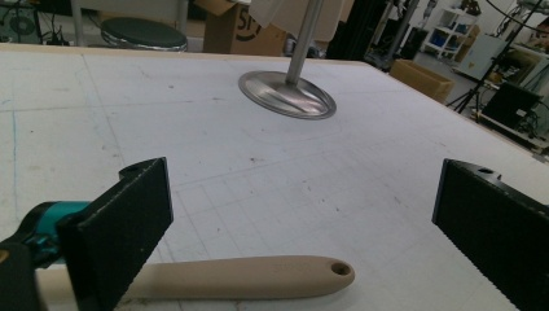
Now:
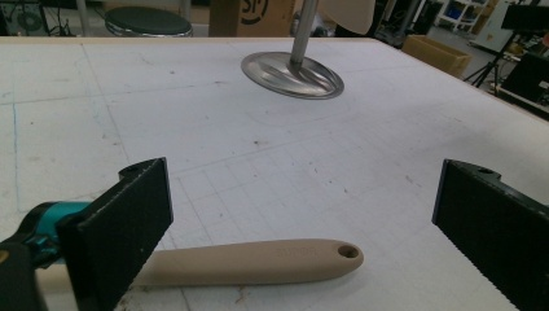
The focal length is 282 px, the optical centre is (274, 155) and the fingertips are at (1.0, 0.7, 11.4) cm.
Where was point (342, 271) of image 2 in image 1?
[335, 288]
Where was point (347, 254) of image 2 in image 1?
[339, 271]
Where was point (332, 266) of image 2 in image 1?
[325, 282]
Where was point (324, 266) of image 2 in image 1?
[318, 282]
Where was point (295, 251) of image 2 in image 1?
[291, 267]
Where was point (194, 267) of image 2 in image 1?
[193, 280]
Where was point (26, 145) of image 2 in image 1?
[25, 154]
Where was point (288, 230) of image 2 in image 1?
[282, 246]
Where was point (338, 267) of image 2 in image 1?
[331, 284]
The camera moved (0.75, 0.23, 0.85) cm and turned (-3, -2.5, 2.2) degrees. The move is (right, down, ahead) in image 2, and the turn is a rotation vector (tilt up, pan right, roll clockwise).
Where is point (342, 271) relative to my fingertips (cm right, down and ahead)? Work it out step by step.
In image 1: (335, 288)
Lens distortion: small
Without the rotation = (335, 288) rotated by (3, 2.5, -2.2) degrees = (351, 269)
Parallax in x = 351 - 342 = 9 px, too small to triangulate
Estimated depth ~ 16.4 cm
Right of the camera = (x - centre x) * depth / focal length = (342 - 274) * 16.4 / 282 = 4.0 cm
Down from the camera = (y - centre y) * depth / focal length = (271 - 155) * 16.4 / 282 = 6.7 cm
From the fingertips = (right, down, depth) - fingertips = (4.0, 6.7, 16.4) - (1.0, 0.7, 11.4) = (3.0, 6.0, 5.0) cm
Between the fingers? no
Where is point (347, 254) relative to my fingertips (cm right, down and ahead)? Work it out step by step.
In image 1: (339, 271)
Lens distortion: small
Without the rotation = (339, 271) rotated by (3, 2.5, -2.2) degrees = (355, 253)
Parallax in x = 355 - 347 = 8 px, too small to triangulate
Estimated depth ~ 17.5 cm
Right of the camera = (x - centre x) * depth / focal length = (347 - 274) * 17.5 / 282 = 4.5 cm
Down from the camera = (y - centre y) * depth / focal length = (254 - 155) * 17.5 / 282 = 6.1 cm
From the fingertips = (right, down, depth) - fingertips = (4.5, 6.1, 17.5) - (1.0, 0.7, 11.4) = (3.5, 5.4, 6.1) cm
Between the fingers? no
